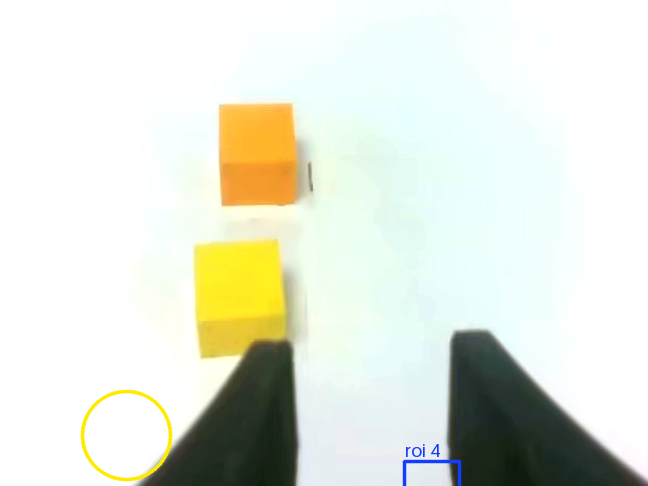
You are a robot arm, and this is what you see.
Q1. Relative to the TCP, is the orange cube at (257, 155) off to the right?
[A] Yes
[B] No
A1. [B]

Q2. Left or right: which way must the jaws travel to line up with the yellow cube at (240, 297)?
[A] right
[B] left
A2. [B]

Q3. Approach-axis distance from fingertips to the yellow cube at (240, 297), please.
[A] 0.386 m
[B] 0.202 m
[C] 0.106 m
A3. [B]

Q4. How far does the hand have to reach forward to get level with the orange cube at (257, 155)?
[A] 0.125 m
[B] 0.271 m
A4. [B]

